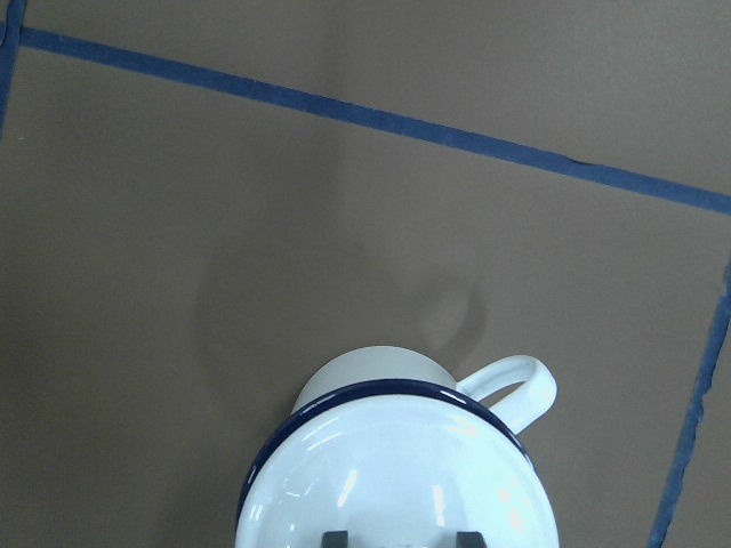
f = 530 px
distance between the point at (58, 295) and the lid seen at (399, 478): 21.4 centimetres
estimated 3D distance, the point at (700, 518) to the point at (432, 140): 25.3 centimetres
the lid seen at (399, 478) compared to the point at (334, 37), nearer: the lid seen at (399, 478)
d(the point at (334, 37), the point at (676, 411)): 26.8 centimetres
